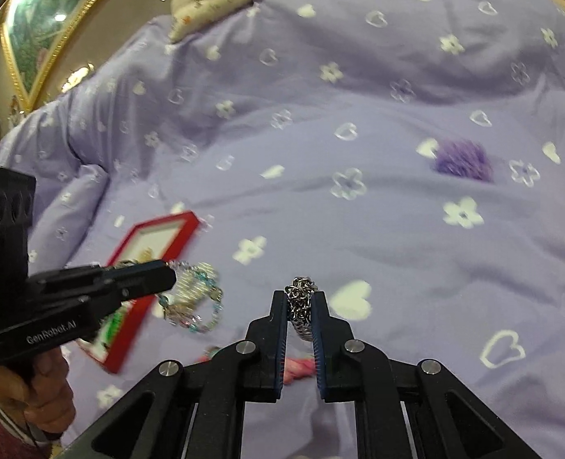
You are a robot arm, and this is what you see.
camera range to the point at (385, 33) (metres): 0.327
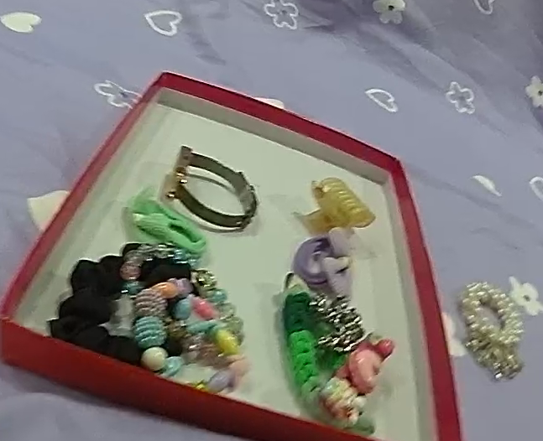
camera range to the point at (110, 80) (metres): 0.403
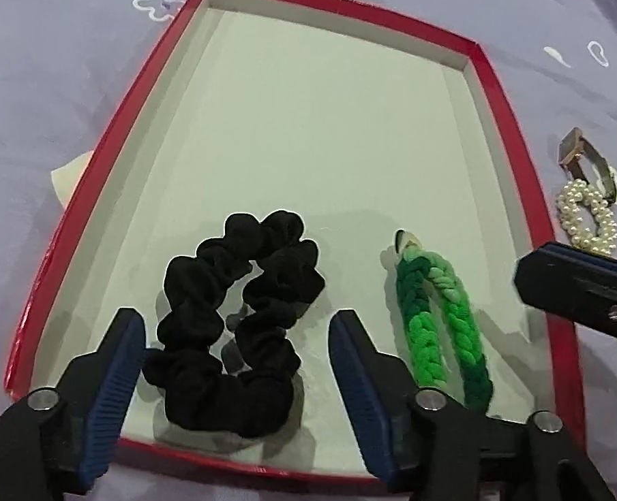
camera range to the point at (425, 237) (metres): 0.204
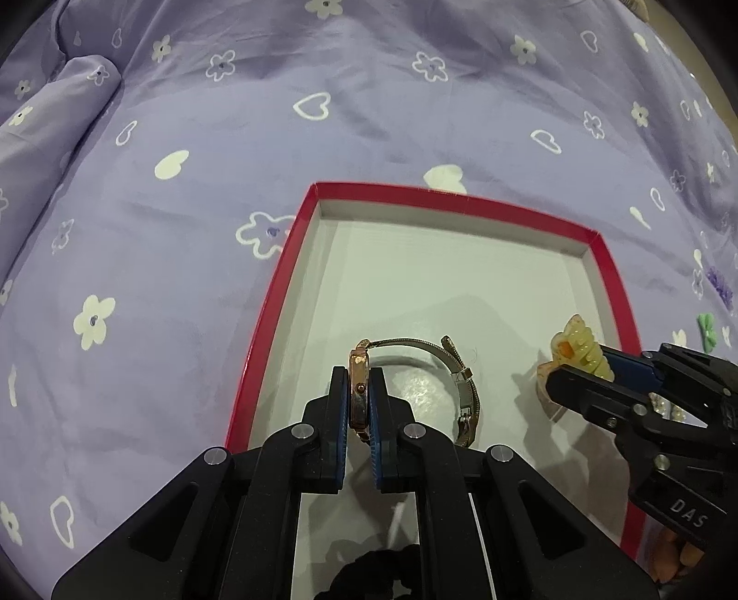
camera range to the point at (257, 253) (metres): 0.161
